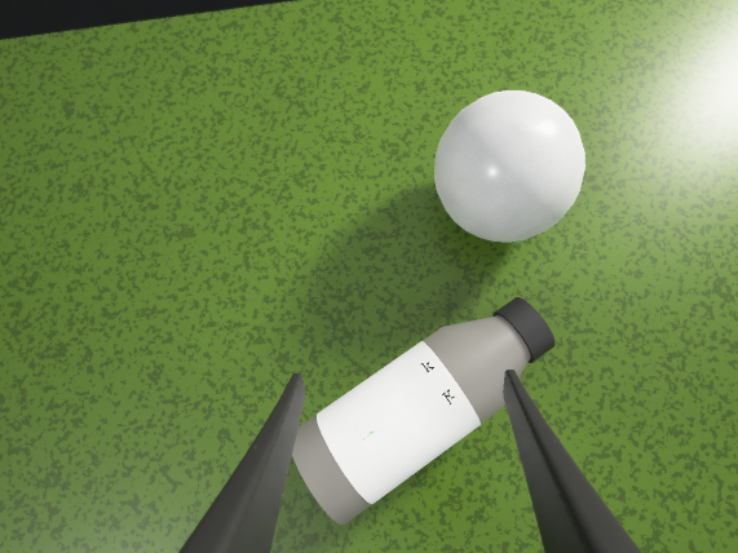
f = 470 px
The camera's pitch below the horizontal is 74 deg.
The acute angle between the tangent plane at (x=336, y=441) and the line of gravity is 71 deg.
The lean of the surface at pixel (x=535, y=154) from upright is 68 deg.
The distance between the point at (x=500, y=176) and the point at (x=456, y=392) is 3.7 inches.
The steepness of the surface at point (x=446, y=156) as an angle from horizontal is 63 deg.
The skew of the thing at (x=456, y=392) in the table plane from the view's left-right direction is 34 deg.
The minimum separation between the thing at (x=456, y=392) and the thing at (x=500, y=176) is 1.1 inches.
